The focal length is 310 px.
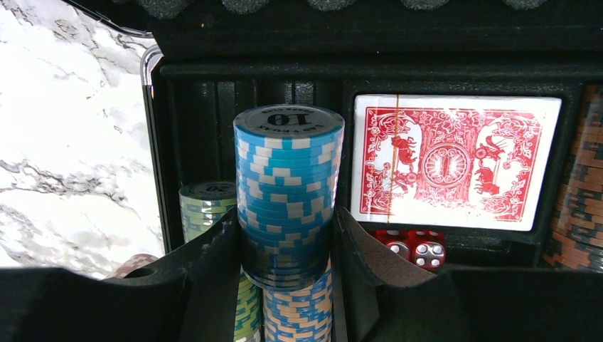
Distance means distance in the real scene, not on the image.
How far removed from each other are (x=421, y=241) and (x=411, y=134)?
0.057 metres

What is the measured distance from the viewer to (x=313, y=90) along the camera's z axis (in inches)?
6.25

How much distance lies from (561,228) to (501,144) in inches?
1.91

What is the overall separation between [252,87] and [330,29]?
52mm

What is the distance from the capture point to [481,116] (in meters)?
0.140

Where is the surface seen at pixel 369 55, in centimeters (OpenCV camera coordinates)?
(2.7, -5.0, 12.9)

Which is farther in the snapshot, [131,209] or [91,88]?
[131,209]

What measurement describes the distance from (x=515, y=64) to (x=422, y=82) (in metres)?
0.035

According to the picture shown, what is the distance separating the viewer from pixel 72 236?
22.5cm

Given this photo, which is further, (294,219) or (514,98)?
(514,98)

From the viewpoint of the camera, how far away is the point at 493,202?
0.151 m

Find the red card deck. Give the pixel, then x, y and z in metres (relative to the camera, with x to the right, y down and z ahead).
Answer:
(451, 160), at (0.071, -0.007, 0.148)

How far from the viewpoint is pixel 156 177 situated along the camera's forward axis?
0.529 ft

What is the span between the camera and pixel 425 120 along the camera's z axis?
0.474 feet

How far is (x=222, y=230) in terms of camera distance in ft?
0.355

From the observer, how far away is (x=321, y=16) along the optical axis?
0.404ft

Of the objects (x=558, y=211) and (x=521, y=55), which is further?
(x=558, y=211)

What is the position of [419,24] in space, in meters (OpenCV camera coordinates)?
(0.045, -0.059, 0.120)
